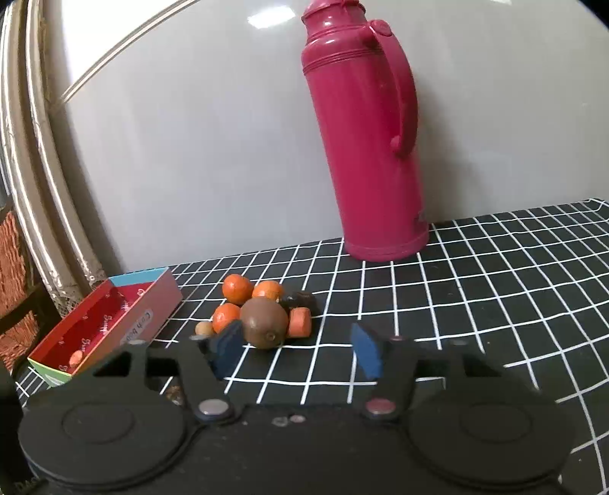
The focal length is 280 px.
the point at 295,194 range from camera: 50.5 cm
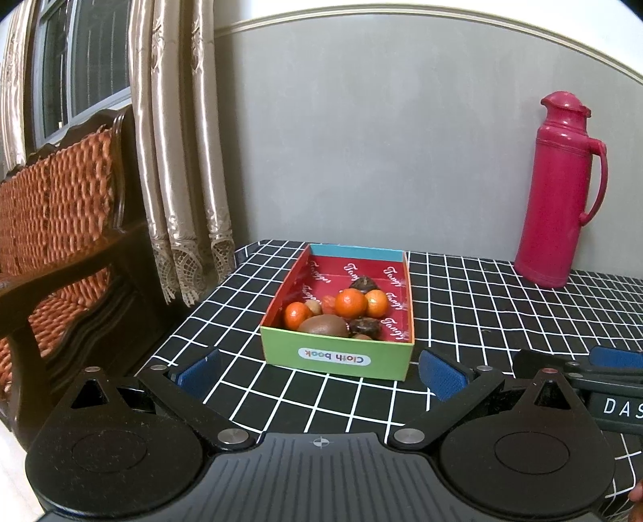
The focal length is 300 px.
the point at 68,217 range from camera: 69.2 cm
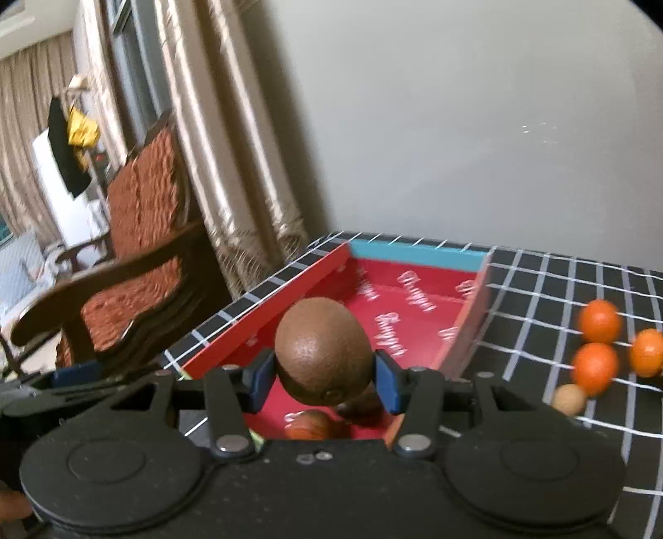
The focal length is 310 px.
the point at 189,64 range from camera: 44.3 cm
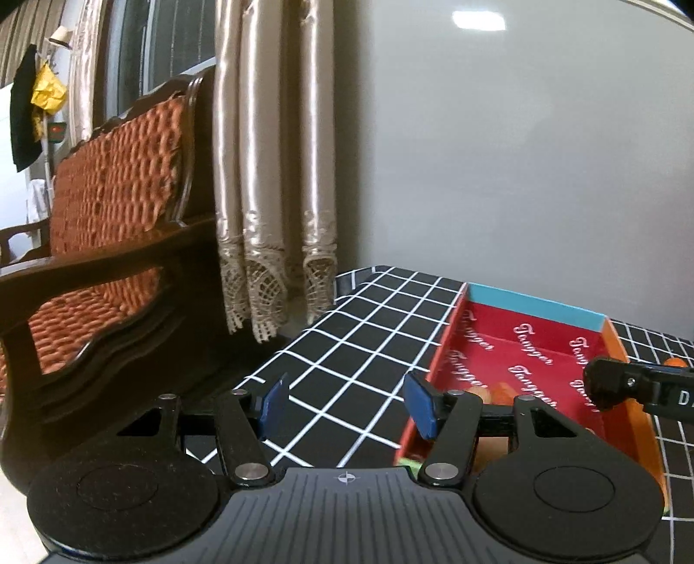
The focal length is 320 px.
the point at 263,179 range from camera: 46.7 cm
